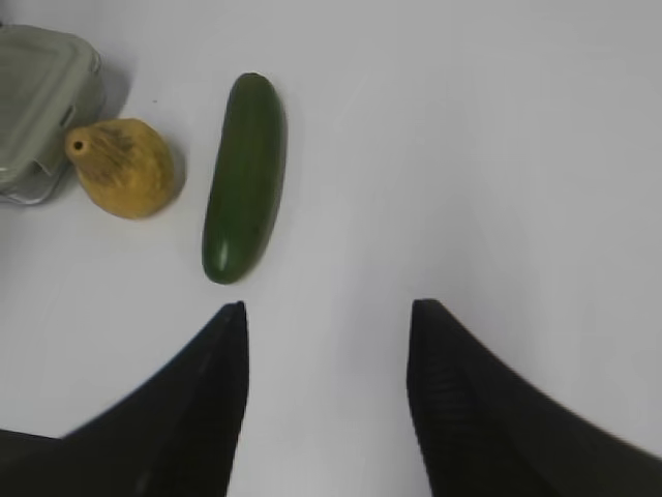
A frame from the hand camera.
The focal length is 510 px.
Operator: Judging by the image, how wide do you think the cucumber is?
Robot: 0.052 m.
